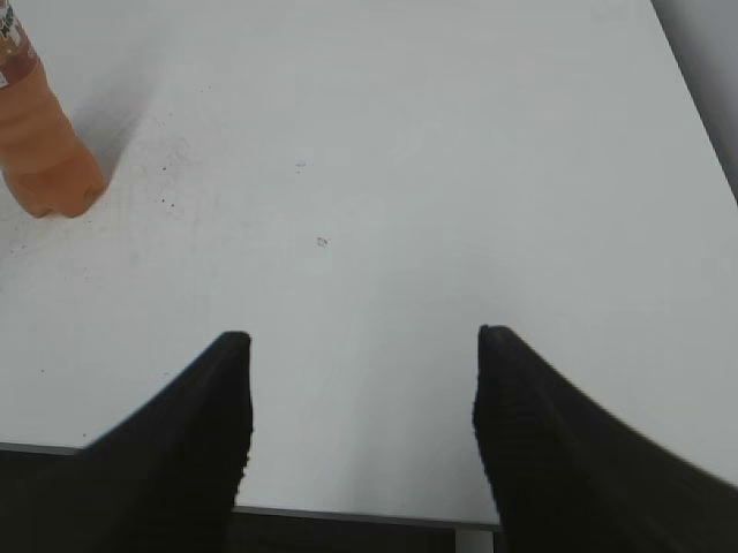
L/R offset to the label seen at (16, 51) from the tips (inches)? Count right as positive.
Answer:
-8.0
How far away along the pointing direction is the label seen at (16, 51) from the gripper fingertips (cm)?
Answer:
26.6
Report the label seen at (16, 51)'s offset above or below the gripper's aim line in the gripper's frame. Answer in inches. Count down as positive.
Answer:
-1.7
